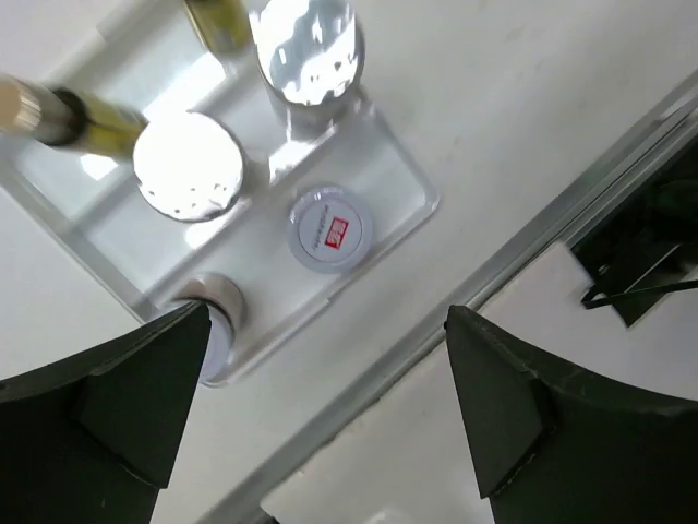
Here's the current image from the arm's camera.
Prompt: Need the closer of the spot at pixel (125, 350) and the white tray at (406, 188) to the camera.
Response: the spot at pixel (125, 350)

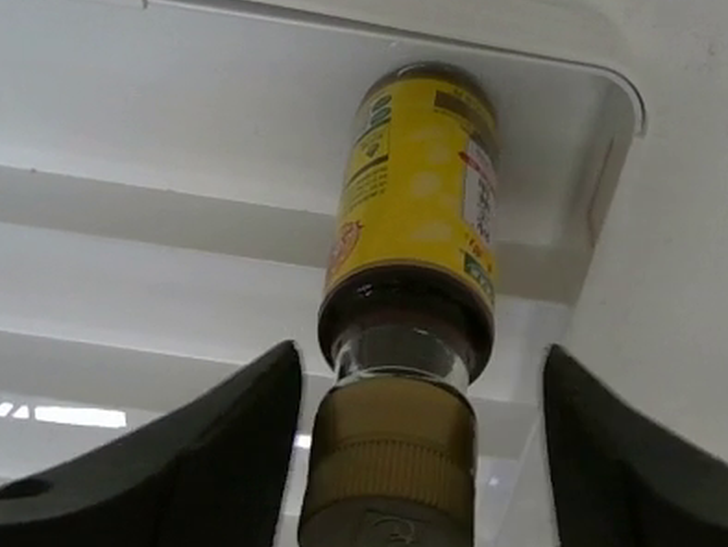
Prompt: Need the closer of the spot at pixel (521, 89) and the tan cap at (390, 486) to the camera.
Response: the tan cap at (390, 486)

